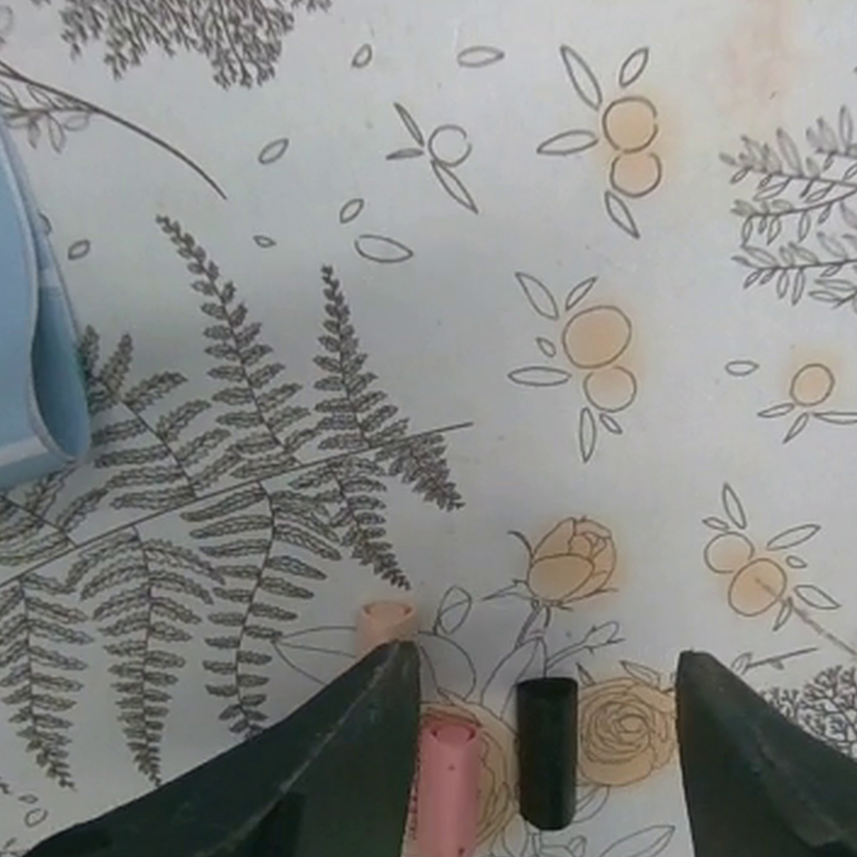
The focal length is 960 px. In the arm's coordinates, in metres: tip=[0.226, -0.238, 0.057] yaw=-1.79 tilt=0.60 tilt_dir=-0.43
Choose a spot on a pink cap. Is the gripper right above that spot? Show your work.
Pink cap: pixel (445, 792)
Spot straight below the gripper: (517, 588)
Gap right in the image ~ -0.016 m
Gap up in the image ~ -0.040 m
Image right, in the arm's axes = (cos(yaw), sin(yaw)) = (cos(-1.79), sin(-1.79)) = (-0.217, -0.976)
Image up, in the arm's axes = (-sin(yaw), cos(yaw)) = (0.976, -0.217)
Move = gap right * image right + gap up * image up = -0.016 * (-0.217, -0.976) + (-0.040) * (0.976, -0.217) = (-0.036, 0.024) m
Target = tip + move = (0.226, -0.238) + (-0.036, 0.024) = (0.190, -0.214) m
Distance to move = sqrt((-0.036)**2 + 0.024**2) = 0.043 m
Lined up (within 0.02 m)? 0.043 >= 0.02, so no
